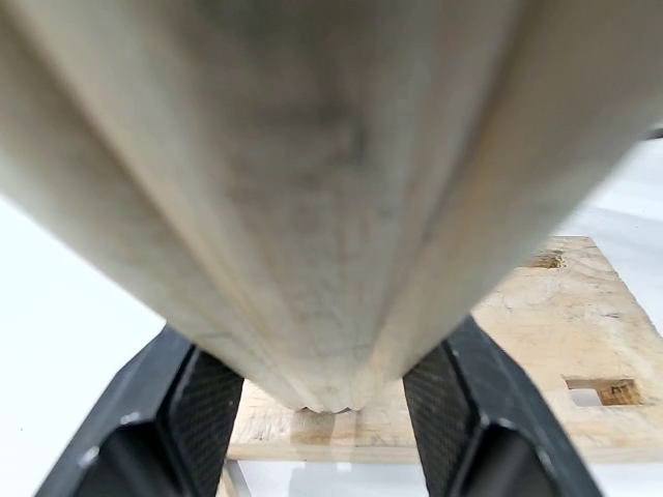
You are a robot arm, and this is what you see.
- What depth would a depth sensor at the camera report for the spot at pixel (644, 421)? Roughly is fine.
- The spot at pixel (644, 421) sits 10 centimeters from the camera.
- So how far is the spot at pixel (618, 105) from the spot at pixel (262, 195)? Roughly is fine.
- The Euclidean distance from the spot at pixel (618, 105) to the spot at pixel (262, 195) measures 4 centimeters.
- Depth check: which is nearer the camera, the spot at pixel (553, 343) or the spot at pixel (519, 56)?
- Of the two, the spot at pixel (553, 343) and the spot at pixel (519, 56), the one nearest the camera is the spot at pixel (519, 56).
